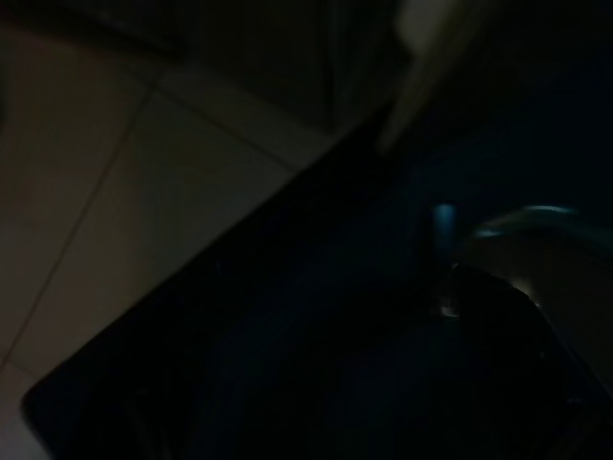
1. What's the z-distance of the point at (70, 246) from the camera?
That's 720 millimetres.
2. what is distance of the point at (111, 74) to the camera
Somewhere near 723 millimetres.
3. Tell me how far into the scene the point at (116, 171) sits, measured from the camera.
I'd say 714 millimetres.
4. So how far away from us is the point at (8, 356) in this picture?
720 millimetres from the camera.
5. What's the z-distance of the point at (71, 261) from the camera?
It's about 718 millimetres away.
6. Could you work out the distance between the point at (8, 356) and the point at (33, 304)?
Straight line: 112 millimetres.
